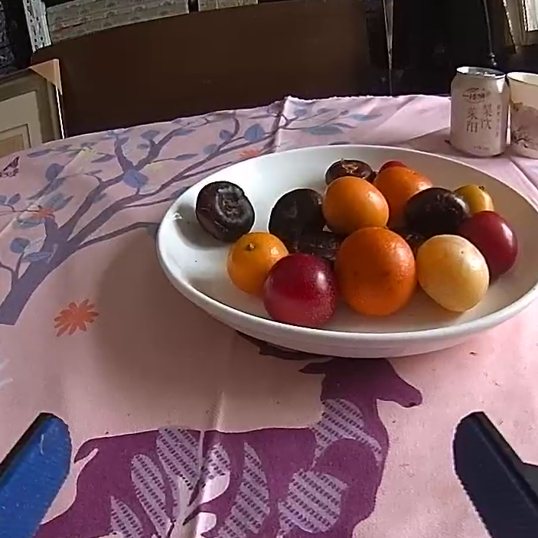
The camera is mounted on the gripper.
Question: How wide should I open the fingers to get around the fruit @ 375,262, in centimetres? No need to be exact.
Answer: Around 4 cm across.

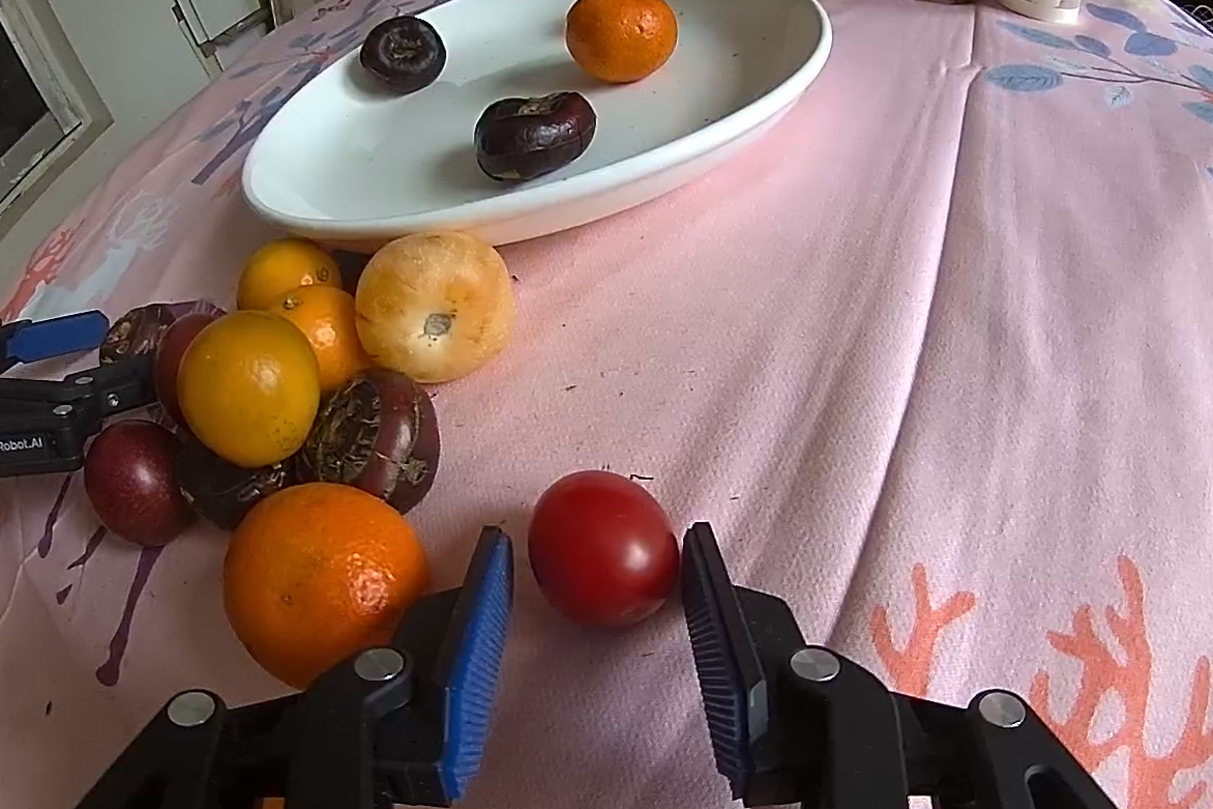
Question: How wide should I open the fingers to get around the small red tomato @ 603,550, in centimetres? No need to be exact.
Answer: Around 3 cm across.

